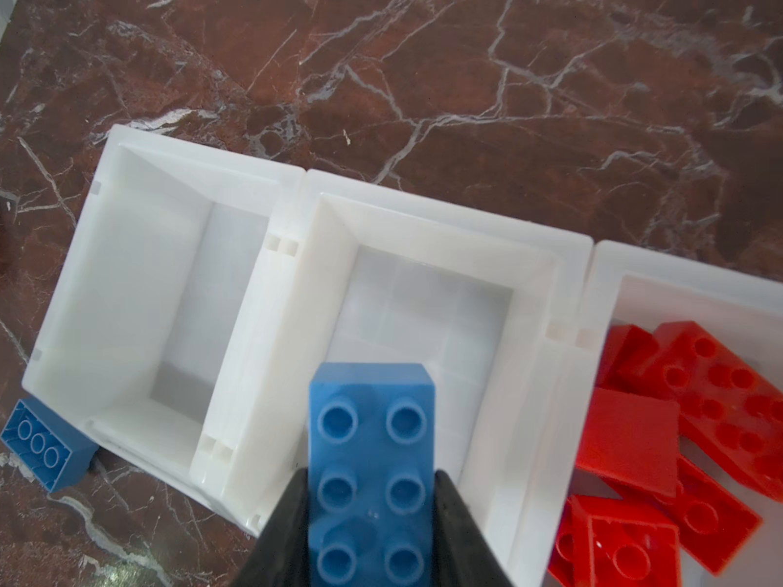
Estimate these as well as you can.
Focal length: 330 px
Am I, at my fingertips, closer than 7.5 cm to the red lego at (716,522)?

no

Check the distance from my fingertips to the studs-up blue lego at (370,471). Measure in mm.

Looks like 22 mm.

